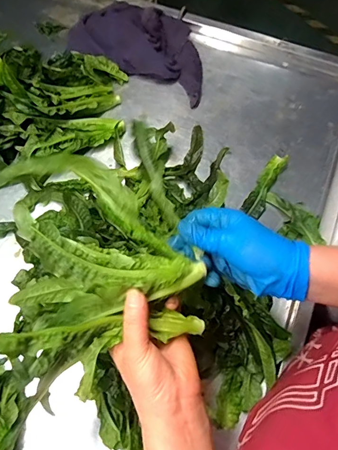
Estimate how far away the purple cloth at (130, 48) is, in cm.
63.3
